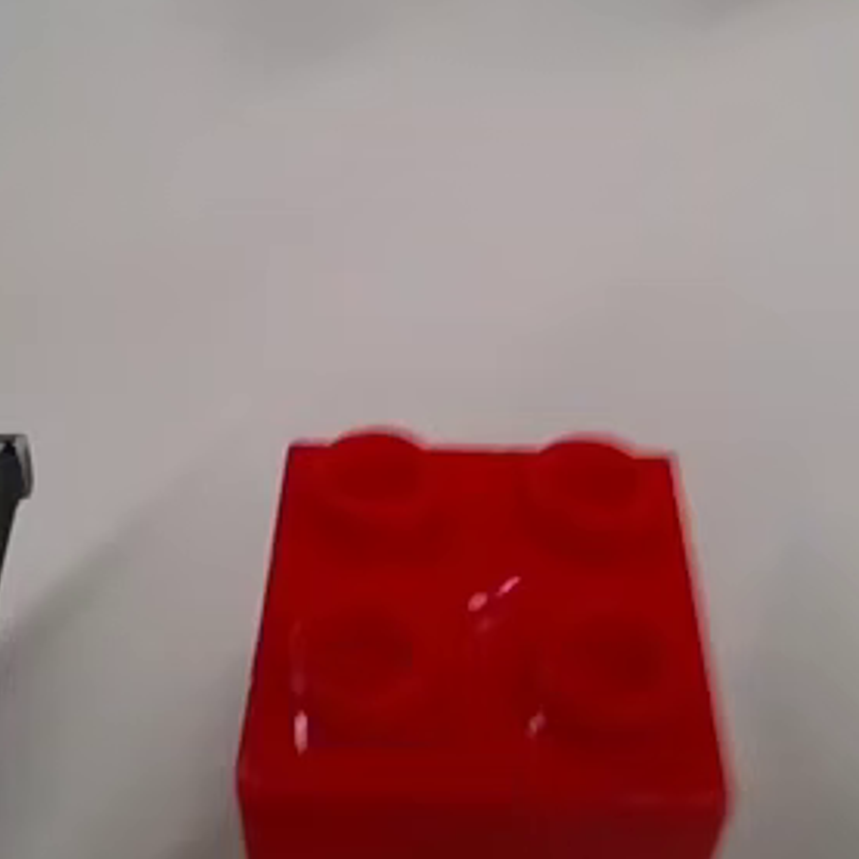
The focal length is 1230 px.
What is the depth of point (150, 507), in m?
0.135
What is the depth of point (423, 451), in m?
0.099
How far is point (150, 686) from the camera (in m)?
0.118
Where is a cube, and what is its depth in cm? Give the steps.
Position in the image: (482, 724)
Edge pixels: (242, 724), (716, 746)
Span in the image = sqrt((716 - 242)^2 + (746 - 724)^2) = 475 px
True span: about 3.1 cm
Depth = focal length * true span / span in the image = 1230 * 3.1 / 475 = 8.0 cm
